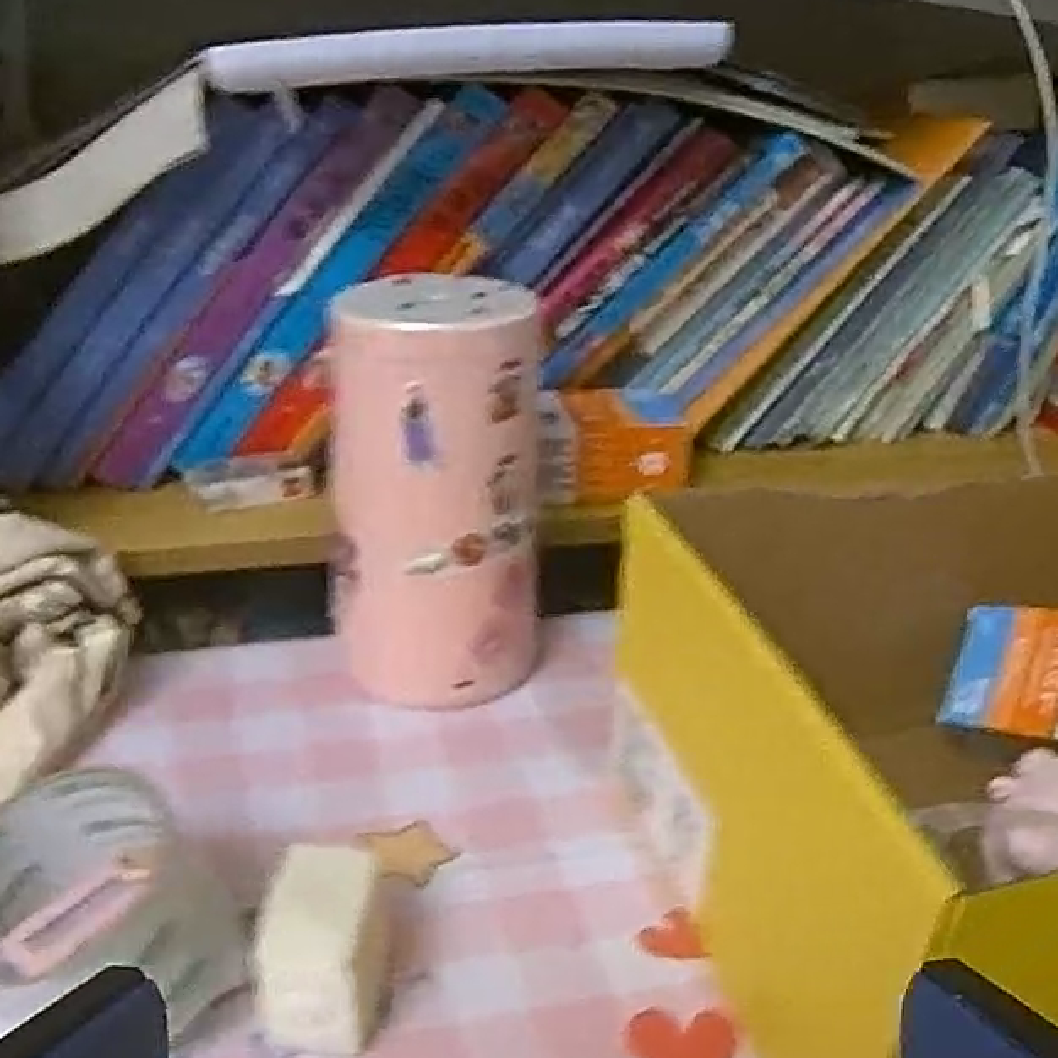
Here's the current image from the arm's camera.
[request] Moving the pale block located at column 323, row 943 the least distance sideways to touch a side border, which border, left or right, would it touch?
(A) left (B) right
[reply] A
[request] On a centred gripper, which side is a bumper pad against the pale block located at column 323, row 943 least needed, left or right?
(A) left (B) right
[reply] B
